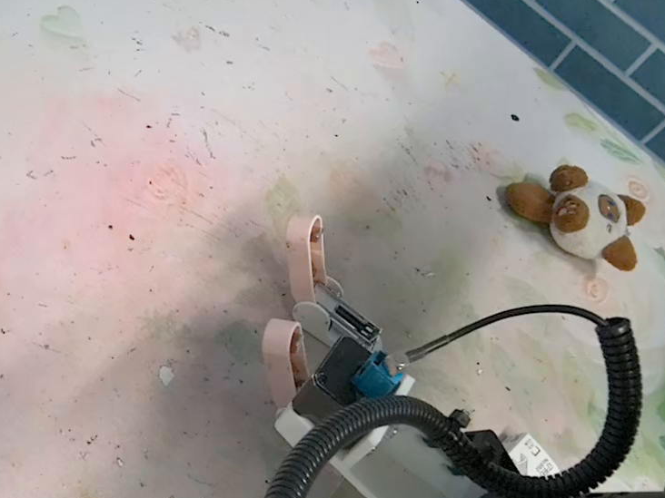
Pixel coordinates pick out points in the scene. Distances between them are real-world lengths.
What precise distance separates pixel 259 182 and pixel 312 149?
0.063 meters

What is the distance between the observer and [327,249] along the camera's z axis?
46.8 centimetres

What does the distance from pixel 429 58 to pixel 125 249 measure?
1.247ft

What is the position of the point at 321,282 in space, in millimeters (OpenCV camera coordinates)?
(-11, 24, 423)

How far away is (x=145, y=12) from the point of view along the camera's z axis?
20.68 inches

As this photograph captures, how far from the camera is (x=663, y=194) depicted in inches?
27.29

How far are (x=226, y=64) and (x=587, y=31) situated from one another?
1.392 ft

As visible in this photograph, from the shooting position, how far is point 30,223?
370mm

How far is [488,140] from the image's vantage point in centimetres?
62.5

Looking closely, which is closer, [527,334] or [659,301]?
[527,334]

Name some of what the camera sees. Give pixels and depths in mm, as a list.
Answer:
- small panda toy (578, 216): 551 mm

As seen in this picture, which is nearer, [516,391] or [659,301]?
[516,391]

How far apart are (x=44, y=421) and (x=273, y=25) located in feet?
1.313

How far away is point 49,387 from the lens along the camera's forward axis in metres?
0.319

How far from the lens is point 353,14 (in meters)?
0.645

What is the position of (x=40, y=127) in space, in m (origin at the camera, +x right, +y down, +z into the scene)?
(-0.206, -0.081, 0.415)

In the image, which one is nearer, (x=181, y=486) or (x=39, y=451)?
(x=39, y=451)

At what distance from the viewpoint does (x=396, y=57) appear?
63.5 centimetres
